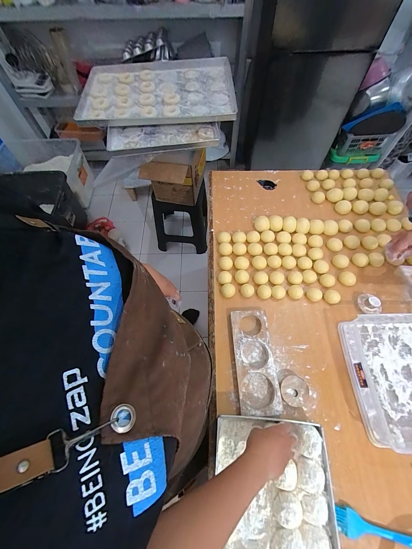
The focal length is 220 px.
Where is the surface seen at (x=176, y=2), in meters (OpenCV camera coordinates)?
(-0.147, -1.347, 1.086)

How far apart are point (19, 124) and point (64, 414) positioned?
227.2cm

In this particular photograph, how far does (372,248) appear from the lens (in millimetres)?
707

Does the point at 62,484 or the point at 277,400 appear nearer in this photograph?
the point at 62,484

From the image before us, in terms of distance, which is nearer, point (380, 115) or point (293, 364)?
point (293, 364)

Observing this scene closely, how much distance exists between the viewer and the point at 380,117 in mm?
1348

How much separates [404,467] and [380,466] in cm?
5.0

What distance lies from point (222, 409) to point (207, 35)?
1.829 metres

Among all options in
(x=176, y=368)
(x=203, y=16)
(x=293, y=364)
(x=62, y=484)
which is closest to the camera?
(x=62, y=484)

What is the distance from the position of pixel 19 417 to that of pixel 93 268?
131 mm

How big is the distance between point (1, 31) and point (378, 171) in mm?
2154

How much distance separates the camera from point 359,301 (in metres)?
0.627

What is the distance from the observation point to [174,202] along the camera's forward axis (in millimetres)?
1146

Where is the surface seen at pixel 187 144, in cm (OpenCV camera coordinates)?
(-6.3, -45.5, 76.8)

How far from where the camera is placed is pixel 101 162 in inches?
69.64

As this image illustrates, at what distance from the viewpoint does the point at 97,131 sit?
156.2 cm

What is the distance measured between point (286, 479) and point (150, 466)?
41.4 centimetres

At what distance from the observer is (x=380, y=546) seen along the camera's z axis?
409 millimetres

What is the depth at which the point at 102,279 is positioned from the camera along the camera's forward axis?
9.06 inches

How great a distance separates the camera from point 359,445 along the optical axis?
48.2cm

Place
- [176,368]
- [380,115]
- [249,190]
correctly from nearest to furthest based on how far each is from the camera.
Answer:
[176,368] < [249,190] < [380,115]

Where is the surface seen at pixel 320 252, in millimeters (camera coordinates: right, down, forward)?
(360, -68, 690)

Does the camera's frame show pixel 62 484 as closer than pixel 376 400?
Yes
